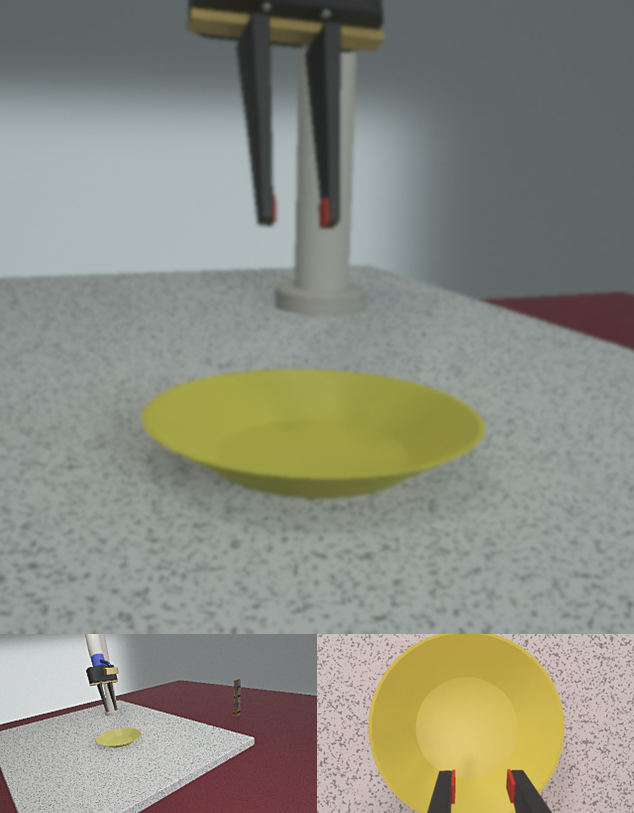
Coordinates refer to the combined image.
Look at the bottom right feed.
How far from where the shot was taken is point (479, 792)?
244mm

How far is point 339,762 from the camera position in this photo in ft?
0.804

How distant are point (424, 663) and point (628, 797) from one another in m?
0.245

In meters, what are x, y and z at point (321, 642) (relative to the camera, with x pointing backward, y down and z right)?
(-0.255, -0.079, -0.151)

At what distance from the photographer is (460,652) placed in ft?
0.823

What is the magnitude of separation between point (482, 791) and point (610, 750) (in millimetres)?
140

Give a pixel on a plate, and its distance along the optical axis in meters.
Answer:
(465, 722), 0.256 meters

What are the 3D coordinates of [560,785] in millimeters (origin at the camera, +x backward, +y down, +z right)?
(-262, 62, 85)

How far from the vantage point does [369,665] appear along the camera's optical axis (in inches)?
10.11

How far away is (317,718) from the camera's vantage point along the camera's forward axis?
0.247 metres

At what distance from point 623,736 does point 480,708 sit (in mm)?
152

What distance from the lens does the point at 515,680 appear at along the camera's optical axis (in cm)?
25.7

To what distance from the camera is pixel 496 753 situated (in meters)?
0.256

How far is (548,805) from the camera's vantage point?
259 mm
